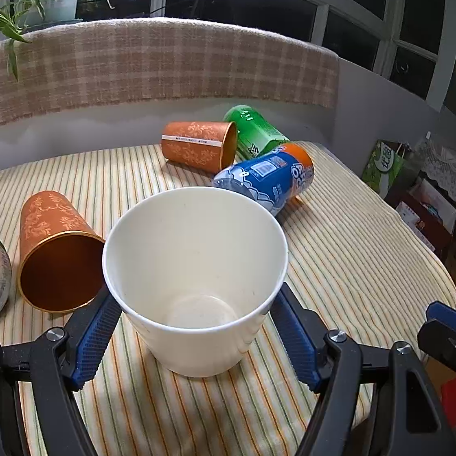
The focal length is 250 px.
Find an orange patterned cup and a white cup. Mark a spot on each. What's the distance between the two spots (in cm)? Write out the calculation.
Orange patterned cup: pixel (201, 145), depth ≈ 28.4 cm
White cup: pixel (196, 261), depth ≈ 14.8 cm
Gap across the image ≈ 11.2 cm
Depth gap = 28.4 − 14.8 = 13.6 cm
Distance = √(gap across the image² + depth gap²) = √(11.2² + 13.6²) = 17.6 cm
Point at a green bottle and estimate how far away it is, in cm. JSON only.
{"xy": [257, 136], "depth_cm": 31.4}
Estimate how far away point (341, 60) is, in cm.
38.2
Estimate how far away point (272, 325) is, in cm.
17.8
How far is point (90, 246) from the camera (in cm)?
19.3
